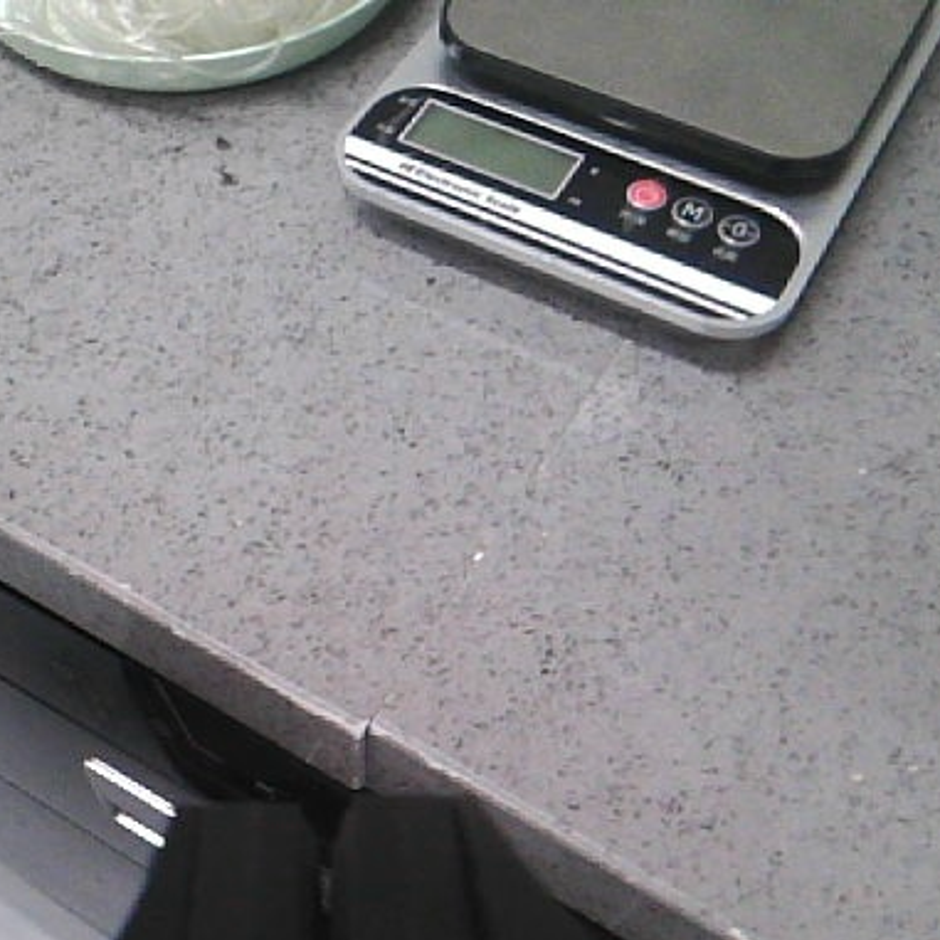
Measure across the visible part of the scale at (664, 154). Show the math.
Real span: about 15.9 cm
Edge pixels: (344, 169), (869, 169)
Span in the image = 869 - 344 = 525 px
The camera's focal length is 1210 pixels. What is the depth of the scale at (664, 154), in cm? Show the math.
Distance from the camera = focal length * real span / span in the image = 1210 * 15.9 / 525 = 36.6 cm
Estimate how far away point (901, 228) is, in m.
0.387
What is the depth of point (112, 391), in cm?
36.1
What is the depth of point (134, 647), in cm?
34.4
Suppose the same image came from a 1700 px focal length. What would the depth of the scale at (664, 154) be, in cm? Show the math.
Distance from the camera = focal length * real span / span in the image = 1700 * 15.9 / 525 = 51.5 cm
